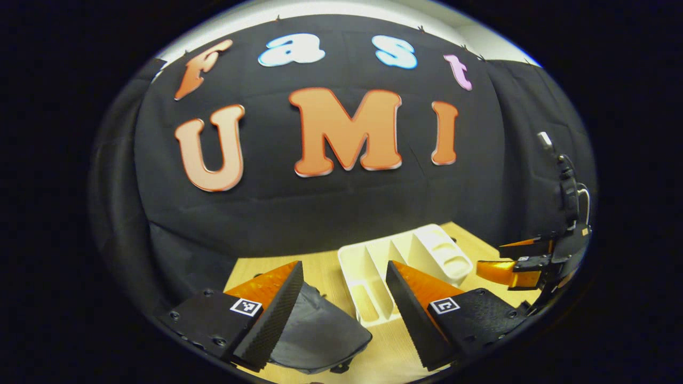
(1) closest to cam between the surface at x=382, y=313 and the surface at x=481, y=221?
Solution: The surface at x=382, y=313
(2) How far does the camera sit from the surface at x=347, y=112? Give it in inches. No need to be exact.
Solution: Around 18 inches
(3) Out of the surface at x=365, y=167 and the surface at x=254, y=258, which one is the farther away?
Solution: The surface at x=254, y=258
(4) The surface at x=408, y=108 is how far from the surface at x=254, y=258? Give it in inches. No need to be exact.
Solution: Around 37 inches
(5) Work out how far the surface at x=481, y=221 is from the surface at x=334, y=181. Give it in inches. No need to be exact.
Solution: Around 38 inches
